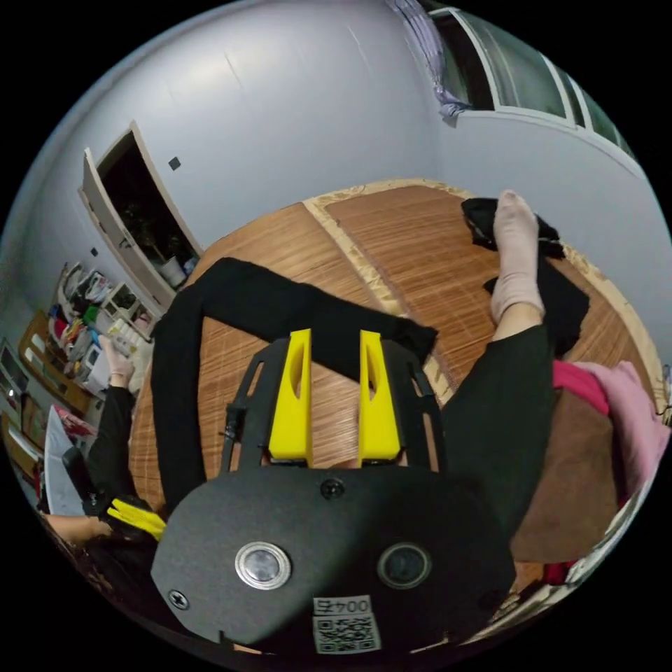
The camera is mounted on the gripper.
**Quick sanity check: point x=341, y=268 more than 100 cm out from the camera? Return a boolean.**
False

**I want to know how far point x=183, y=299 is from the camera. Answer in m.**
It's roughly 0.739 m from the lens.

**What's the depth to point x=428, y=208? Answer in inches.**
Around 29.2 in.

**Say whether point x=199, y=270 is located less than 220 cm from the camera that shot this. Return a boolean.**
True

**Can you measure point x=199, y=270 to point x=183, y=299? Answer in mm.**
About 371 mm apart.

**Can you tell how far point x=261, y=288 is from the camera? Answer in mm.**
Point x=261, y=288 sits about 593 mm away.

